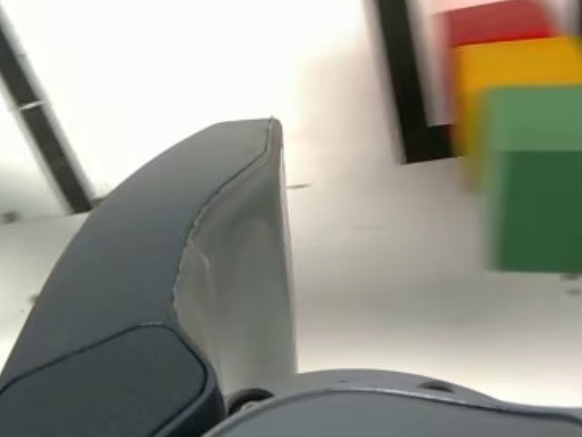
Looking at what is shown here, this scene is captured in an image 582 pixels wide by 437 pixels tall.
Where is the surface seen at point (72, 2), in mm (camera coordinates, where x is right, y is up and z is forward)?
(-101, 99, 278)

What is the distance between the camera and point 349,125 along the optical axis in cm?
29.4

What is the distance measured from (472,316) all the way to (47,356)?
0.311 m

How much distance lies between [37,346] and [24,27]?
25.9 centimetres

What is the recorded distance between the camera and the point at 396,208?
1.041 feet

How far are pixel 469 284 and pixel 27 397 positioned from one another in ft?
0.980

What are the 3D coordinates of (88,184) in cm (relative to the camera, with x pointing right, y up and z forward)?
(-11.1, 1.9, 33.9)

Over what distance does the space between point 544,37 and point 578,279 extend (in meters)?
0.156

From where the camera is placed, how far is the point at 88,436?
2.54 inches

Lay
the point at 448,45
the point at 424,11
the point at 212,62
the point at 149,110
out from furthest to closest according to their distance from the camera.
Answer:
the point at 149,110, the point at 212,62, the point at 424,11, the point at 448,45

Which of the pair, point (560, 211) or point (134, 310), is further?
point (560, 211)

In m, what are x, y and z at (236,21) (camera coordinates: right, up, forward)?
(-0.024, 0.088, 0.272)

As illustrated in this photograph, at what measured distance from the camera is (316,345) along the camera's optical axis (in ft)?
1.262

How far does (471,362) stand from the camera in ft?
1.226

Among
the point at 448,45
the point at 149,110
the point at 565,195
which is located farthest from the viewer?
the point at 149,110

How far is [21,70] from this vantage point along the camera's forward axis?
303 mm

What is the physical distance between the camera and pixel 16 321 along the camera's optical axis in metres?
0.418

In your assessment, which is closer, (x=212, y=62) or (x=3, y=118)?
(x=212, y=62)

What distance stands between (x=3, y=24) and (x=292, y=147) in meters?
0.151

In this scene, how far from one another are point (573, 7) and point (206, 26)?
0.505 feet

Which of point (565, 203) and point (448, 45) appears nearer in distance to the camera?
point (565, 203)

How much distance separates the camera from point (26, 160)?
0.335 m

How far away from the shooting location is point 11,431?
0.066 metres
